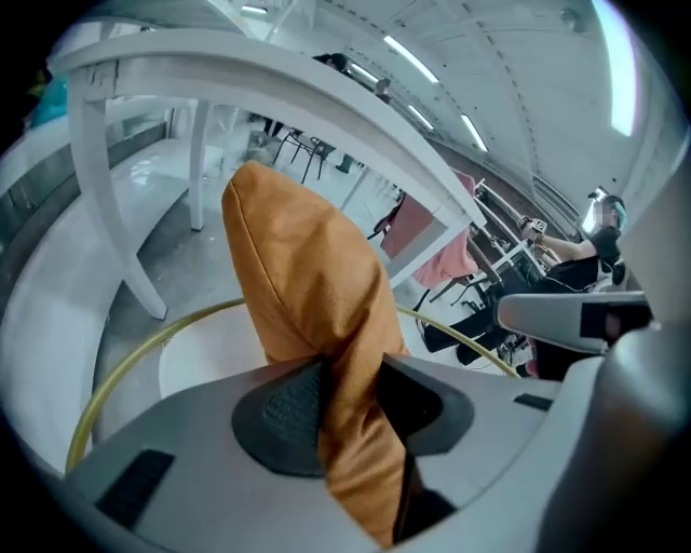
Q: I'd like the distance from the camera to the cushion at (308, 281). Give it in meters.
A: The camera is 0.107 meters from the cushion at (308, 281).
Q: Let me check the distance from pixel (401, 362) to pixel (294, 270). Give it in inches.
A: That's roughly 3.7 inches.
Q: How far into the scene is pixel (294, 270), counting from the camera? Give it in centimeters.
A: Its depth is about 10.8 centimeters.
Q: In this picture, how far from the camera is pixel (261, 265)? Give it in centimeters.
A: Roughly 10.3 centimeters.
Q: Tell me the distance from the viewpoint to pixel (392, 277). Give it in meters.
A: That's 0.458 meters.
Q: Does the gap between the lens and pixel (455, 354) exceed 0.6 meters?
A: yes
